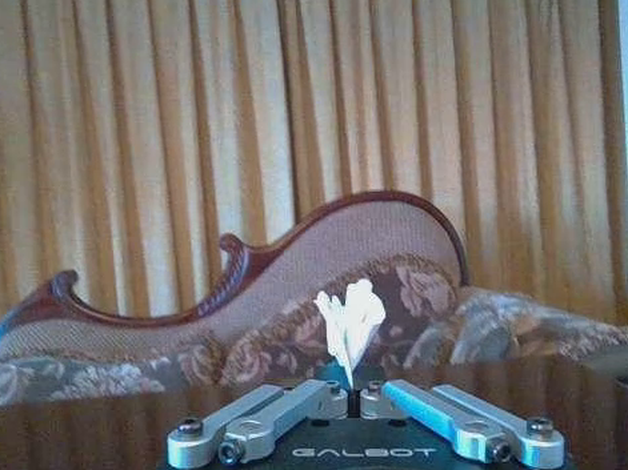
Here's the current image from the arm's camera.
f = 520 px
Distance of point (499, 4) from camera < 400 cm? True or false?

True

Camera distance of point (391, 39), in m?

2.376 m

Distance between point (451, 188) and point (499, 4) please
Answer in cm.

87.1 cm

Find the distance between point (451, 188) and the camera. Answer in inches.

94.0 in

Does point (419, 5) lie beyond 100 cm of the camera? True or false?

True

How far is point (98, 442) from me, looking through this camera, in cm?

46.5 cm

